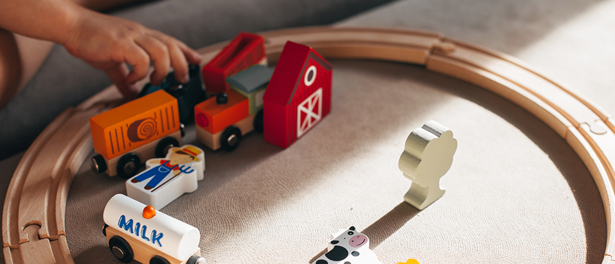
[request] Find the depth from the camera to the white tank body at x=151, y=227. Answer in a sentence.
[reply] I'd estimate 36.8 centimeters.
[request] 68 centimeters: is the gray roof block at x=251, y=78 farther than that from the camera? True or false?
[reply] False.
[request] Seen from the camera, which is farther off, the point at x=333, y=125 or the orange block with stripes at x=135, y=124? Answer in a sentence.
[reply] The point at x=333, y=125 sits farther back.
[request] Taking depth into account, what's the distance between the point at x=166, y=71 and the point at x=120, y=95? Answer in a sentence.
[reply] It's about 5.1 centimeters.
